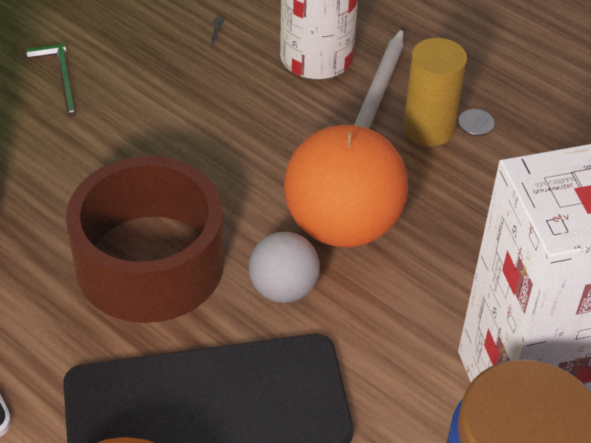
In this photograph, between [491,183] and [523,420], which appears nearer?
[523,420]

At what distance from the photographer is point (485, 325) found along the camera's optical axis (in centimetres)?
65.9

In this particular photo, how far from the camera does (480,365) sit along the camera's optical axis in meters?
0.680

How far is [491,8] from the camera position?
927 mm

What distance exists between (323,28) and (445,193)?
5.56 inches

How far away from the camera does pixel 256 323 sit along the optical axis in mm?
729

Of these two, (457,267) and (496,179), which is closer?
(496,179)

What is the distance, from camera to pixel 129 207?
0.770 m

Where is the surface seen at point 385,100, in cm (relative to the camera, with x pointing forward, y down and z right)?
(85.7, -8.5, 6.4)

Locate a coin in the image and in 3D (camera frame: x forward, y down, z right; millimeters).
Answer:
(476, 122), at (842, -68, 125)

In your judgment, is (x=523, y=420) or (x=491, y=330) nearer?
(x=523, y=420)

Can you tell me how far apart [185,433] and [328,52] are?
0.306 m

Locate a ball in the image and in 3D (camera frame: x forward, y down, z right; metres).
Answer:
[284, 267], at (0.708, 0.027, -0.007)

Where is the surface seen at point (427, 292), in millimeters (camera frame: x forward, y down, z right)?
(747, 43, 81)

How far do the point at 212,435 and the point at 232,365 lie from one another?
4.8cm

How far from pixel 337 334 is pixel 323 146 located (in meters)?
0.113

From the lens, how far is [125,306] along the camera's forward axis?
2.351 feet

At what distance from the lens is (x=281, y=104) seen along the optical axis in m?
0.852

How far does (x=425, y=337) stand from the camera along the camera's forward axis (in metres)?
0.724
